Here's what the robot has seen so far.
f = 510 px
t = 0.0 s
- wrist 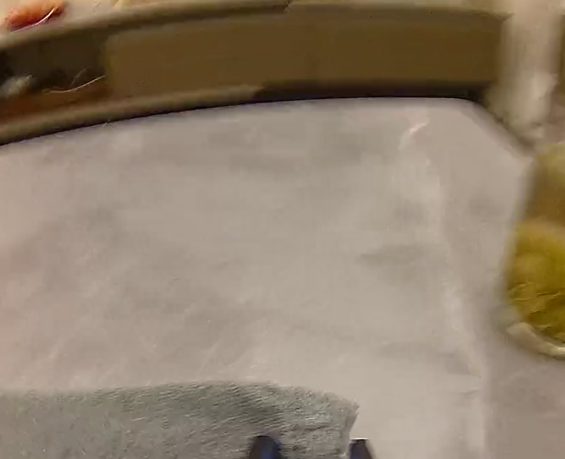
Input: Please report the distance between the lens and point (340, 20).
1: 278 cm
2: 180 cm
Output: 2
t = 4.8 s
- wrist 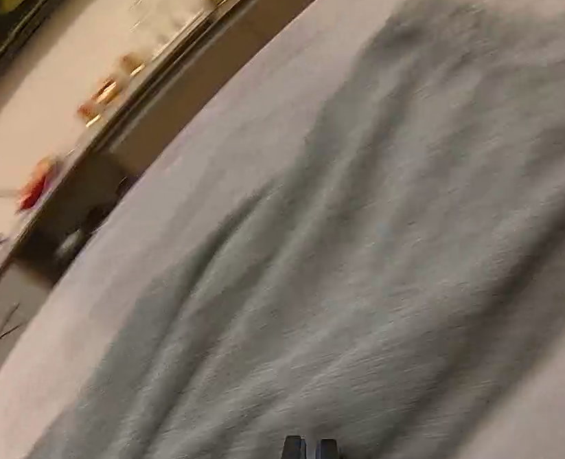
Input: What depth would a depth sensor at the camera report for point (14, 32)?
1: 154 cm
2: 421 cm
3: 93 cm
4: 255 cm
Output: 1
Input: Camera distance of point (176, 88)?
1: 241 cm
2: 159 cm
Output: 2
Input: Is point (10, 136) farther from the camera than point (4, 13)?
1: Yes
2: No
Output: 1
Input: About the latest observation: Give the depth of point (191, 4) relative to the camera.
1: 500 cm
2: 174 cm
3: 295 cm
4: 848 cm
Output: 2
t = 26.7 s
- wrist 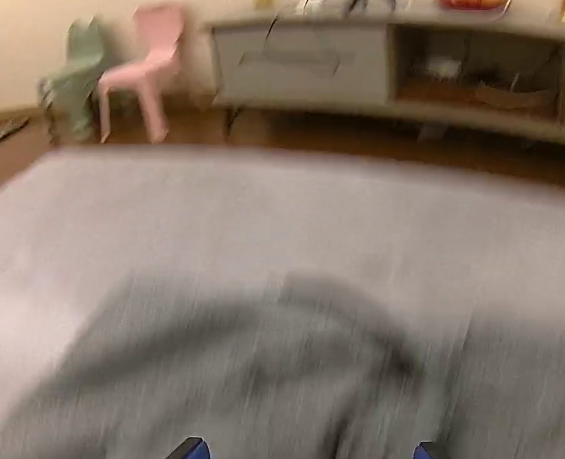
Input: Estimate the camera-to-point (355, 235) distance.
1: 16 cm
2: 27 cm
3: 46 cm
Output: 3
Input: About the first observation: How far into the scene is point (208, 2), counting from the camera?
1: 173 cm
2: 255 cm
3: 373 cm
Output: 1
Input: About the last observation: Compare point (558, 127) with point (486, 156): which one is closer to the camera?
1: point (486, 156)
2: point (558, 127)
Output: 2
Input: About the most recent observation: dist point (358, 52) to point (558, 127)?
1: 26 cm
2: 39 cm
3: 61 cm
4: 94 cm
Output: 3
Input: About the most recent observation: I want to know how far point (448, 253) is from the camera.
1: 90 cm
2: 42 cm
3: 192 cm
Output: 2
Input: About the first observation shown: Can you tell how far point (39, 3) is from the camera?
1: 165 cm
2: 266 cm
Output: 1
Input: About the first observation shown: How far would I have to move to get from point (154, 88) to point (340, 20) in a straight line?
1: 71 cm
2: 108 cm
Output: 1
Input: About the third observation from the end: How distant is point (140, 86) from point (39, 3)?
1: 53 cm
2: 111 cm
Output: 1
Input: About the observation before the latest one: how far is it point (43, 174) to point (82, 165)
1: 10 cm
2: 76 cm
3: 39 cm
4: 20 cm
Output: 4
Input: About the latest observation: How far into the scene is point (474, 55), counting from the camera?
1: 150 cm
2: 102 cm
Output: 1
